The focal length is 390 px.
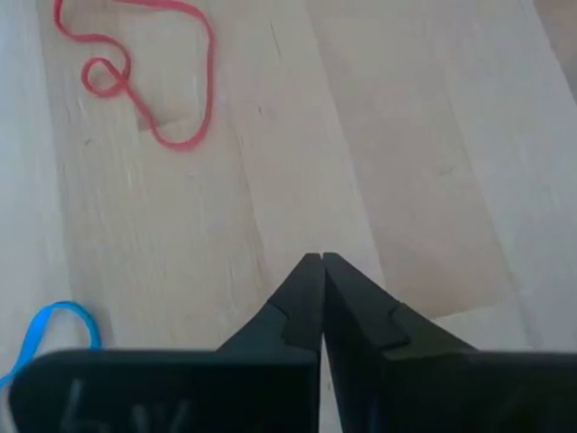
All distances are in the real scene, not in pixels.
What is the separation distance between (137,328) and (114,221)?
5.0 cm

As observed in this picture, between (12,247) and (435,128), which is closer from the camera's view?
(435,128)

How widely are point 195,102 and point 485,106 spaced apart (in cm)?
12.9

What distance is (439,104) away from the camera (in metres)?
0.167

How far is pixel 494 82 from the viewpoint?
0.542 ft

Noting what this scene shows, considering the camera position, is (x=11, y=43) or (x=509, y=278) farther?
(x=11, y=43)

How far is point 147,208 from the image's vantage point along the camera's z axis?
180 mm

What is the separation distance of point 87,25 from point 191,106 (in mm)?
80

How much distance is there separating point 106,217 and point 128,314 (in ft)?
0.154

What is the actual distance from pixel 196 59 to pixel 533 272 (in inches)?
6.86

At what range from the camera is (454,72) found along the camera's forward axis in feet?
0.553

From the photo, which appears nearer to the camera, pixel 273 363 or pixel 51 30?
pixel 273 363

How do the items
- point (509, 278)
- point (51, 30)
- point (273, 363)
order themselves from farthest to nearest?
point (51, 30) → point (509, 278) → point (273, 363)

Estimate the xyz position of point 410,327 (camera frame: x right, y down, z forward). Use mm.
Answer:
(21, 19, 67)

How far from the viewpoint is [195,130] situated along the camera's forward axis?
7.20 inches

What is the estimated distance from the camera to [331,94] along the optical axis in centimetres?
17.6

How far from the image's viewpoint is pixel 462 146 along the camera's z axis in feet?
0.534

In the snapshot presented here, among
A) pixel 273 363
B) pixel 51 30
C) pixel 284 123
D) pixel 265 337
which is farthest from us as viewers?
pixel 51 30

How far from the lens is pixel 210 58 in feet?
0.618

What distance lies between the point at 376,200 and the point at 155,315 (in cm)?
10.8

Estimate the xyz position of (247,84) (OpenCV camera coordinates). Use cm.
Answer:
(-2.0, -6.2, 18.3)

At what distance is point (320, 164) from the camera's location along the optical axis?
171mm

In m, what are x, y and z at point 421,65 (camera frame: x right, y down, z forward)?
(0.058, -0.066, 0.172)
